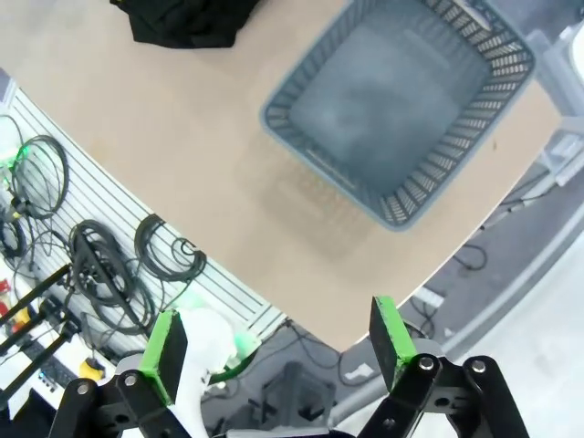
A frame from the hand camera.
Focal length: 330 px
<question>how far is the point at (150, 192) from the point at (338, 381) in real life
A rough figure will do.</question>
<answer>It's about 164 cm.</answer>
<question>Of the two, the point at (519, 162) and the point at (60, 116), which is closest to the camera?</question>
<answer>The point at (519, 162) sits closer.</answer>
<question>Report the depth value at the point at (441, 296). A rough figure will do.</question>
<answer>It's roughly 151 cm from the lens.</answer>
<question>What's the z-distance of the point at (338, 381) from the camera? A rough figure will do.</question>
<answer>Its depth is about 177 cm.</answer>
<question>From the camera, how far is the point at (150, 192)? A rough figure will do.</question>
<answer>55 cm.</answer>
